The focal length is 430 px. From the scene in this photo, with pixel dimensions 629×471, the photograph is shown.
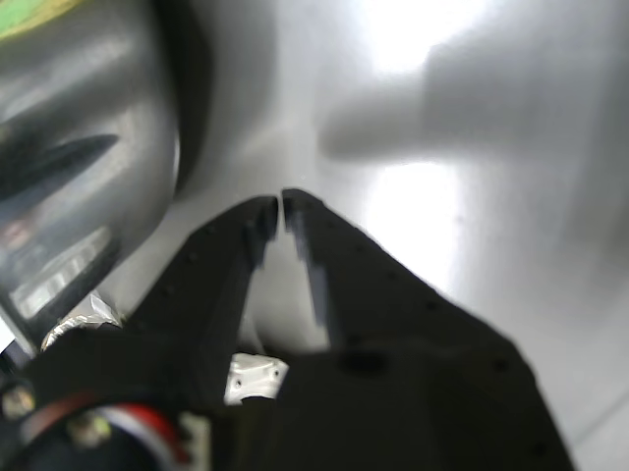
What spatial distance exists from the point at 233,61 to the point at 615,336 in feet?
0.552

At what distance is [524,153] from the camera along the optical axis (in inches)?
3.99

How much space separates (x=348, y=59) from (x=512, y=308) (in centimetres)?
10.0

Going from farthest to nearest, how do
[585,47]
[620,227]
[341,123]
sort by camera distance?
[341,123]
[620,227]
[585,47]

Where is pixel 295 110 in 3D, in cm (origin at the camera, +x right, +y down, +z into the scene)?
(-0.3, -4.2, 13.4)

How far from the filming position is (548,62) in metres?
0.082

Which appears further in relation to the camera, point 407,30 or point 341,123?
point 341,123

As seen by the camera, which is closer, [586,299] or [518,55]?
[518,55]

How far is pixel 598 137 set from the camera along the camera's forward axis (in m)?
0.085

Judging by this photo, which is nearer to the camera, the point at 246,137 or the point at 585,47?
the point at 585,47

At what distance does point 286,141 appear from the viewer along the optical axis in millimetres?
144

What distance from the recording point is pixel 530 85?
0.292 ft

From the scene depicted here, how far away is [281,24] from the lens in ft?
0.379

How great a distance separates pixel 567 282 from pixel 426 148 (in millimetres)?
65

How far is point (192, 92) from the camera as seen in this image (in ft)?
0.501

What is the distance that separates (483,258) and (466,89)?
0.057 m

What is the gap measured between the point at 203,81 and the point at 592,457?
10.17 inches

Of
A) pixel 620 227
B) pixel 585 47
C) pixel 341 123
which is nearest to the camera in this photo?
pixel 585 47

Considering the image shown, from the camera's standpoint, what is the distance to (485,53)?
0.091 m

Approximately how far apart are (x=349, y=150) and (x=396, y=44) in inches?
1.58

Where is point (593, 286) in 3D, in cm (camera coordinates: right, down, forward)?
(9.4, 1.6, 11.0)

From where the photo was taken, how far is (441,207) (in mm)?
127

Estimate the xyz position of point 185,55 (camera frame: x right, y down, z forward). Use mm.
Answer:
(-45, -69, 142)
